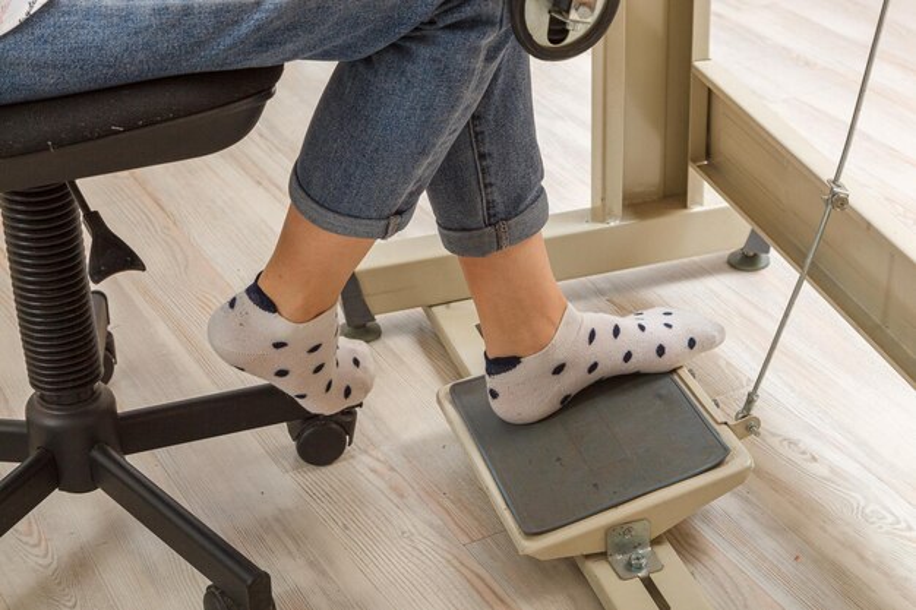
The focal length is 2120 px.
- Which object has the greater depth, the chair caster wheel at (324, 436) or the rolled jeans cuff at (344, 220)?
- the chair caster wheel
- Which object has the greater depth, the grey pedal surface or the spot at pixel (495, 43)?
- the grey pedal surface
- Tell me the distance from the viewpoint to the polka dot sock at (593, 357).
- approx. 2.07 m
- What's the camera's distance to the spot at pixel (798, 464)?
- approx. 2.15 m
- Where along the depth axis is the spot at pixel (518, 81), counting from the camera?
- approx. 1.91 m
- I'd like the distance from the camera to the spot at pixel (332, 386).
- approx. 2.02 m
